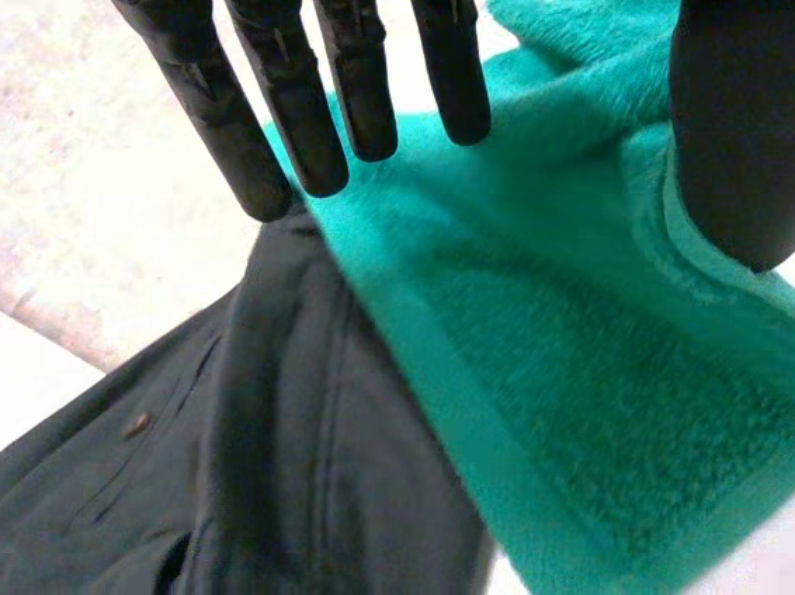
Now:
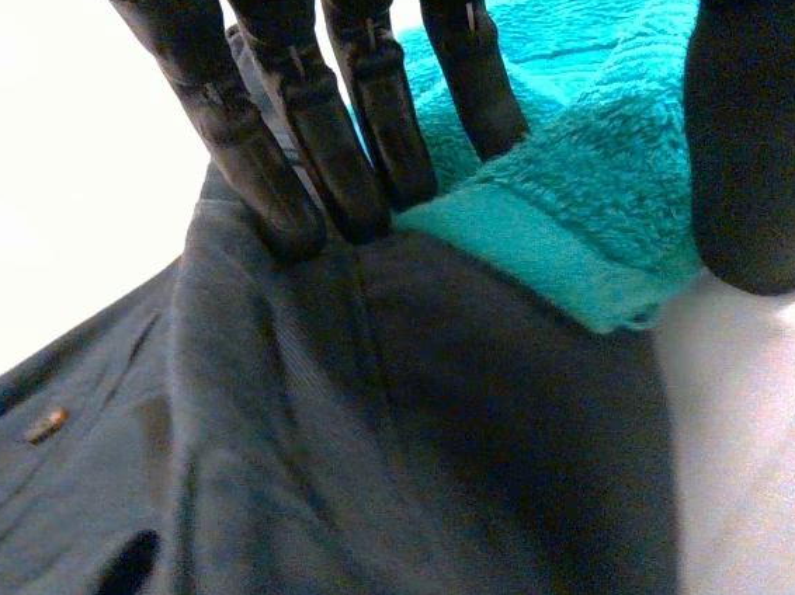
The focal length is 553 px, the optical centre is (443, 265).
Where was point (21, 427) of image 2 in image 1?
[120, 420]
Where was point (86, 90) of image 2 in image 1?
[172, 118]
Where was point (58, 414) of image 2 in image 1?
[144, 416]
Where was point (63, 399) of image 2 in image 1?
[149, 402]
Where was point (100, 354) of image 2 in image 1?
[174, 368]
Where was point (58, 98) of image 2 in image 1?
[149, 125]
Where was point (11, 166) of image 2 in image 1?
[112, 182]
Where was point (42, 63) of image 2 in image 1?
[138, 96]
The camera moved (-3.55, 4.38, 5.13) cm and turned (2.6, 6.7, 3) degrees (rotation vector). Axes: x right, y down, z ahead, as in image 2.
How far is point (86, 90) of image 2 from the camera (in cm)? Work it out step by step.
Same point in image 1: (172, 118)
Lens distortion: small
Corrected for the turn = (172, 118) rotated by (-2.6, -6.7, -3) degrees = (83, 152)
Shift in y = 152 - 90 = 62 px
Pixels from centre = 152 - 265 = -113 px
Depth = (focal length · move down - pixels from centre · move ahead) / shift = (553 · 4.38 - (-113) · 5.13) / 62 = (2422.14 - (-579.69)) / 62 = 3001.83 / 62 = 48.4 cm
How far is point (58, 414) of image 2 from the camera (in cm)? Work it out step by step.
Same point in image 1: (144, 416)
Lens distortion: small
Corrected for the turn = (144, 416) rotated by (-2.6, -6.7, -3) degrees = (59, 475)
Shift in y = 475 - 414 = 61 px
Pixels from centre = 475 - 265 = 210 px
Depth = (focal length · move down - pixels from centre · move ahead) / shift = (553 · 4.38 - 210 · 5.13) / 61 = (2422.14 - 1077.3) / 61 = 1344.84 / 61 = 22.0 cm
